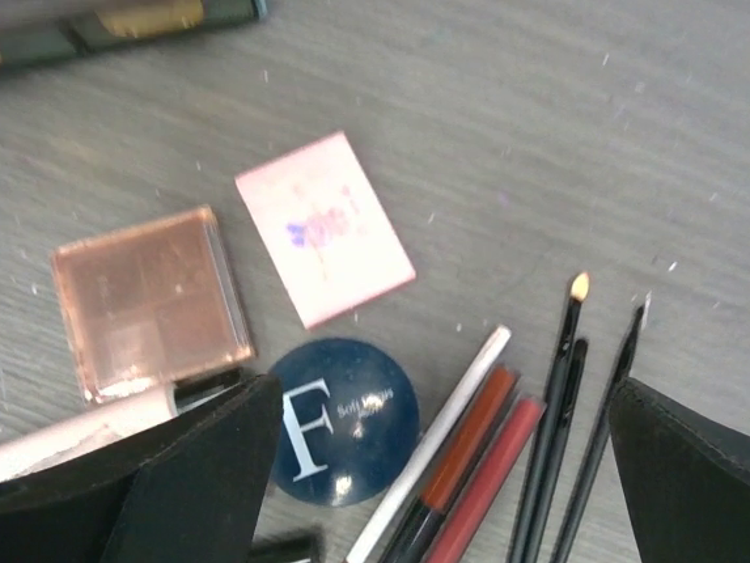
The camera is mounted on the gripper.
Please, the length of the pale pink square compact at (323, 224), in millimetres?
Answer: I'd put the pale pink square compact at (323, 224) at 73 millimetres.
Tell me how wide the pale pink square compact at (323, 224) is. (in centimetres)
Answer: 5 centimetres wide.
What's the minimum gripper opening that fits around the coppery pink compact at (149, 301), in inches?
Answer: Just about 3 inches.
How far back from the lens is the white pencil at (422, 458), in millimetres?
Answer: Approximately 233 millimetres.
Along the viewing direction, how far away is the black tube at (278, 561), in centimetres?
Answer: About 21 centimetres from the camera.
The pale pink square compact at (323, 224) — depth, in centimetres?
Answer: Close to 24 centimetres.
